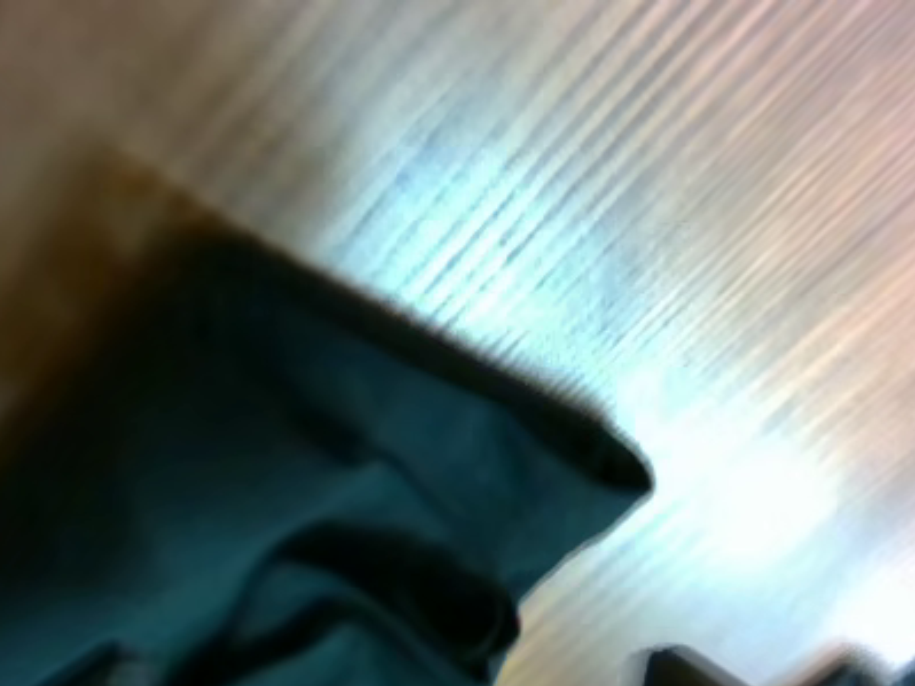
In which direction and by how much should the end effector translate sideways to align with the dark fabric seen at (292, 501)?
left: 1.9 cm
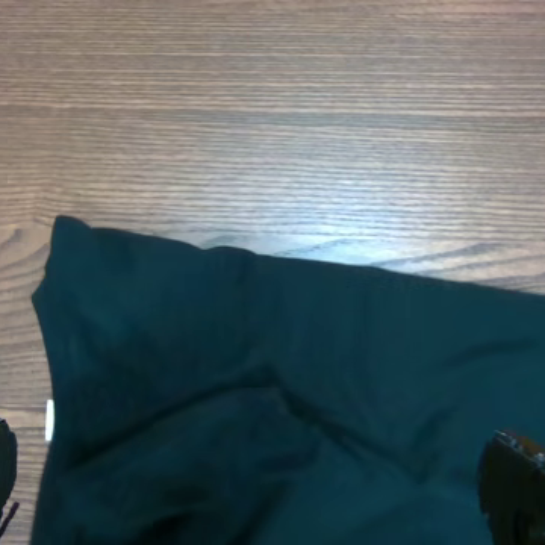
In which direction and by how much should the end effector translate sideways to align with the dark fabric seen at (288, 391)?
right: 2.5 cm
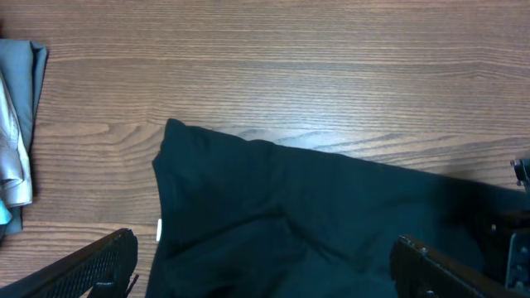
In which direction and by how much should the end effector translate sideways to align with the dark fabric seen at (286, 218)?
right: 2.5 cm
